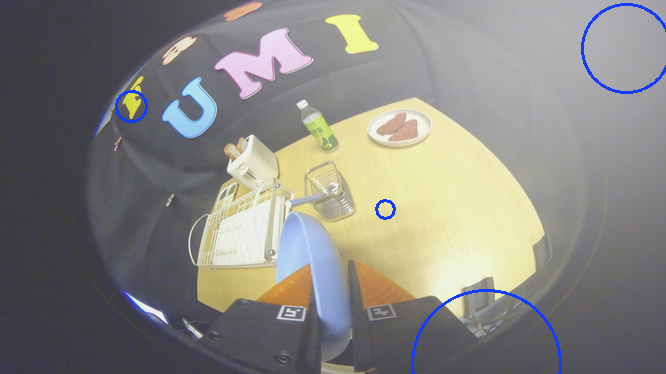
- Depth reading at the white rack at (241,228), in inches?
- 19.8in
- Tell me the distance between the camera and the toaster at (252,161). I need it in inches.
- 19.3in
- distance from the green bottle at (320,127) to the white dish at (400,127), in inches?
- 9.4in
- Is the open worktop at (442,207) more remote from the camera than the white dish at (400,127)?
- No
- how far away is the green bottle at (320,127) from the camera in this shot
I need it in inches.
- 18.1in
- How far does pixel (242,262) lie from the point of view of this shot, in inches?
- 16.5in
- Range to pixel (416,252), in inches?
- 10.1in
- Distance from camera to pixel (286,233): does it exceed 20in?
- No
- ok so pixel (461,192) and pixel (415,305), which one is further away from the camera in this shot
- Pixel (461,192)
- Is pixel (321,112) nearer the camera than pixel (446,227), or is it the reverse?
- Pixel (446,227)
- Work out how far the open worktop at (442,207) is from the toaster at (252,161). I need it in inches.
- 21.2in
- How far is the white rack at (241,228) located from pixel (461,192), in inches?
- 24.8in
